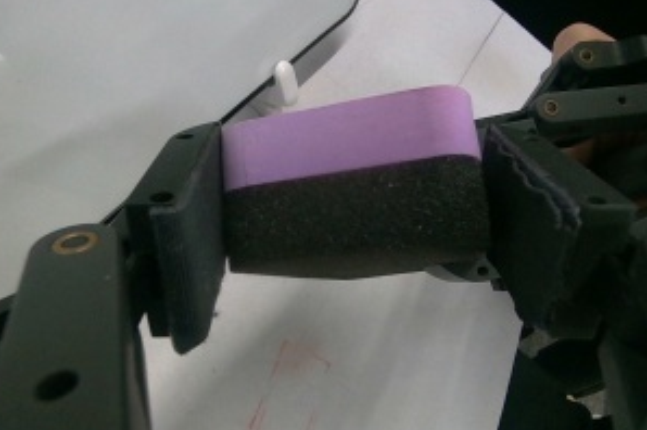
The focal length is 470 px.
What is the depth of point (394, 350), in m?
0.229
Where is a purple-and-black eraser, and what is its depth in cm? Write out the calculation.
Location: (357, 198)
Opposite edges: (225, 203), (481, 171)
Apparent span = √((481 - 225)² + (203 - 171)²) = 258 px
True span ≈ 5.1 cm
Depth = focal length × true span / apparent span = 470 × 5.1 / 258 = 9.3 cm
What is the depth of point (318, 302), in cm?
22.1
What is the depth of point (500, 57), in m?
0.418
